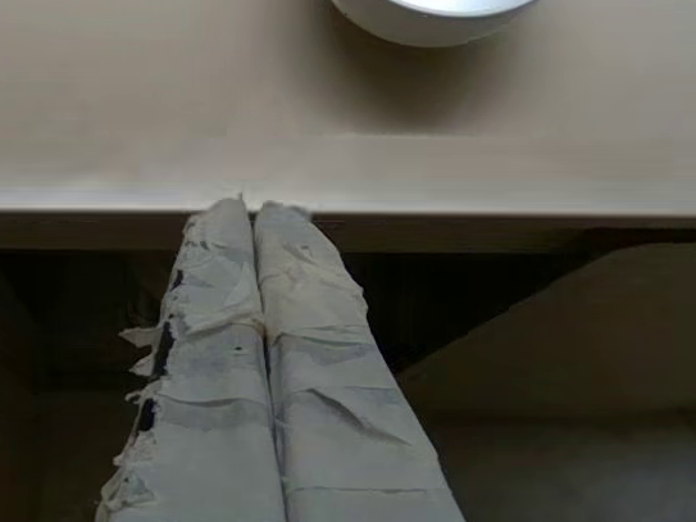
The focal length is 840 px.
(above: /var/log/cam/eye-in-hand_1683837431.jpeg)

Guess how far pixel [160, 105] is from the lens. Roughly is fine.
about 351 mm

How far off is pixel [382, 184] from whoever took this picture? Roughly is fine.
about 364 mm

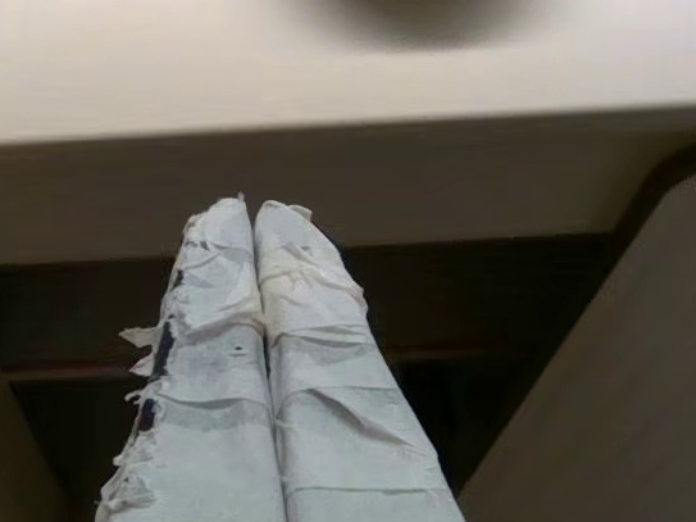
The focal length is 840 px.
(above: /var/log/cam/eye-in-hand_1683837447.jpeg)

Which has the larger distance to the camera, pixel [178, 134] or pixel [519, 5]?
pixel [519, 5]

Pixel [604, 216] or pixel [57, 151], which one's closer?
pixel [57, 151]

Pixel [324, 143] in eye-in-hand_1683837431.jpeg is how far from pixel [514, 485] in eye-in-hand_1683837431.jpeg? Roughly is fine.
about 990 mm

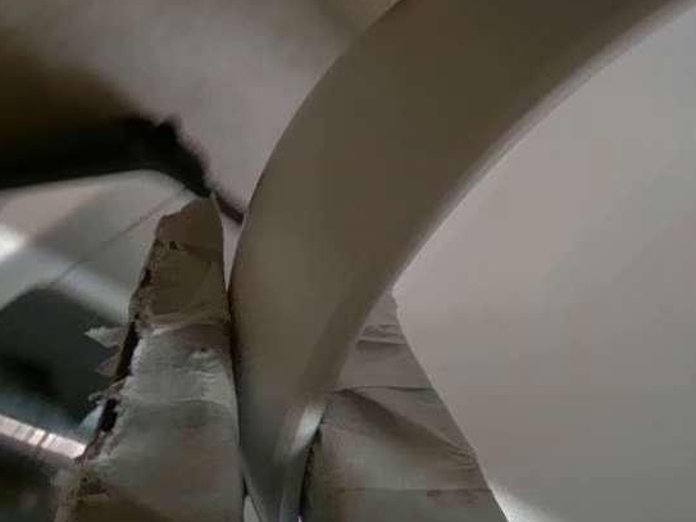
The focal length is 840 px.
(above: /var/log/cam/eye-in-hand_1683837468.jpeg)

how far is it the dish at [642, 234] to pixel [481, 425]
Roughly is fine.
about 42 mm

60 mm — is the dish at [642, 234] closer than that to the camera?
no

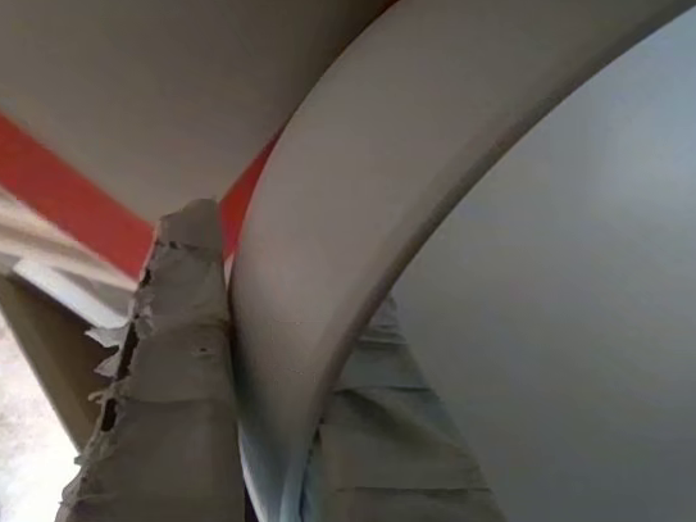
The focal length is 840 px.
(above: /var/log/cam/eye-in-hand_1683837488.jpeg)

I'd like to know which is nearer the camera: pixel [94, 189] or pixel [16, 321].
pixel [94, 189]

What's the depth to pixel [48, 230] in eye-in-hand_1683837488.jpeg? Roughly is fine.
about 224 mm

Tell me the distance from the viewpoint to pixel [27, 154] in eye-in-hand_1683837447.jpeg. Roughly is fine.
about 318 mm

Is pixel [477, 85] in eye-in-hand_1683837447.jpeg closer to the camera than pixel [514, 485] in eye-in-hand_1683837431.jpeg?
yes

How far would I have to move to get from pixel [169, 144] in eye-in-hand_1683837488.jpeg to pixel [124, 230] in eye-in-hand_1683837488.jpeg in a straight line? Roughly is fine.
about 26 mm

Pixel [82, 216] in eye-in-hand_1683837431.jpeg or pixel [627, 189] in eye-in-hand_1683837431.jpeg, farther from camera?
pixel [627, 189] in eye-in-hand_1683837431.jpeg

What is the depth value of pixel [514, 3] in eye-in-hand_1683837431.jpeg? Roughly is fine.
about 334 mm

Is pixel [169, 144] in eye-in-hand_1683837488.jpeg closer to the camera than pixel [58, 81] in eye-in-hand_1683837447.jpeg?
yes

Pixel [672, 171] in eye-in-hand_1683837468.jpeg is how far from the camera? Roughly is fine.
about 141 mm

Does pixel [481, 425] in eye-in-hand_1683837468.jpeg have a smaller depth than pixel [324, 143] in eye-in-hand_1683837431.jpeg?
yes

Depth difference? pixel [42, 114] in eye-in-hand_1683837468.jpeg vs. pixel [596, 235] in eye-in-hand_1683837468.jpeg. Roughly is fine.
about 511 mm

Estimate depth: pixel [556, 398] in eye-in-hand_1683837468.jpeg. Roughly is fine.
about 155 mm

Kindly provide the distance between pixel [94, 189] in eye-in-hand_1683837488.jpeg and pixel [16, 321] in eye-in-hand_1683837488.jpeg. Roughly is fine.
about 318 mm

